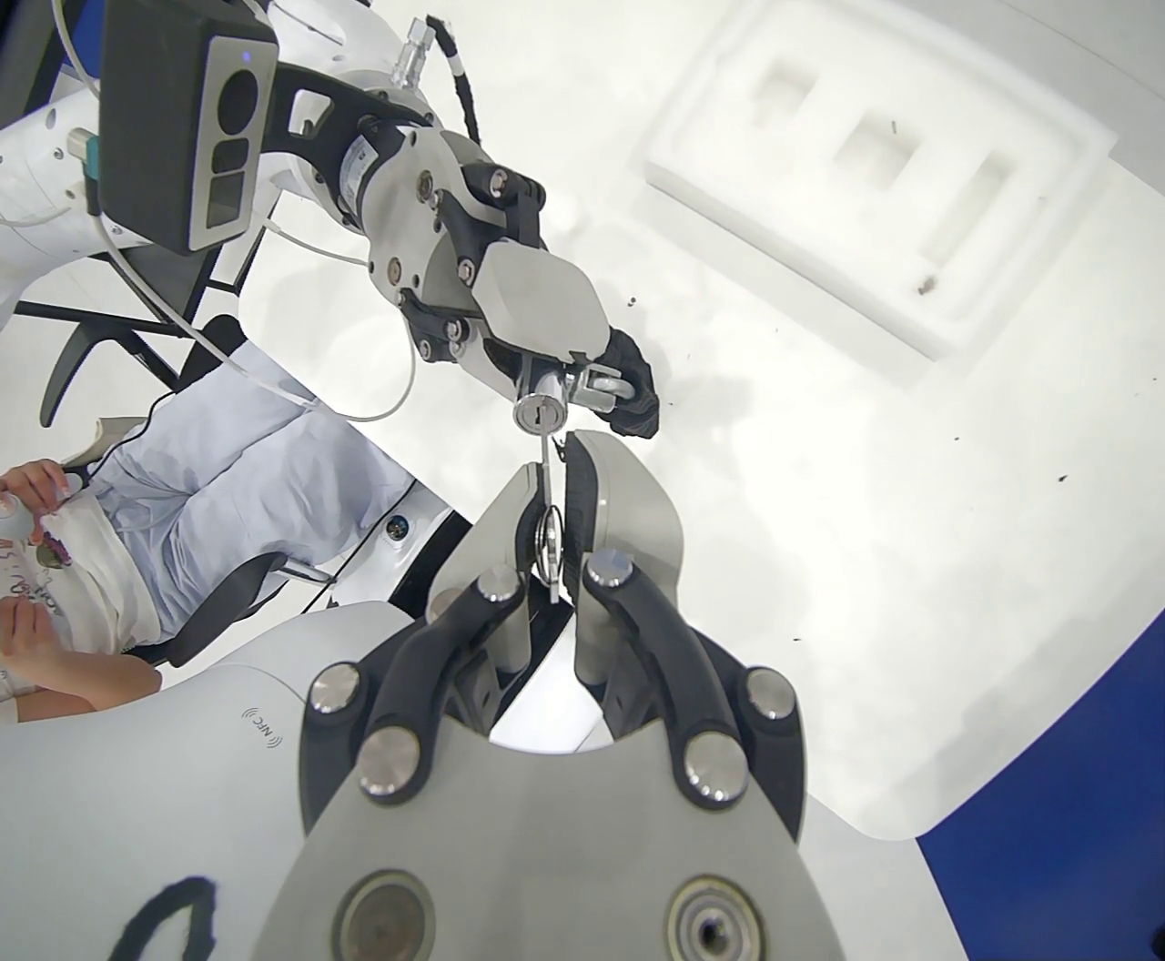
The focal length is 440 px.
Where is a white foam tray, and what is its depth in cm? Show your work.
Pixel: (874, 180)
Edges: (802, 275), (953, 33)
Apparent span = sqrt((953 - 802)^2 + (275 - 33)^2) = 285 px
Actual span: about 21.9 cm
Distance from the camera = focal length * actual span / apparent span = 440 * 21.9 / 285 = 33.8 cm
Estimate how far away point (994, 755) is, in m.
0.36
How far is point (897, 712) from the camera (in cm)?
38.0
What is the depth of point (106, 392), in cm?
162.5
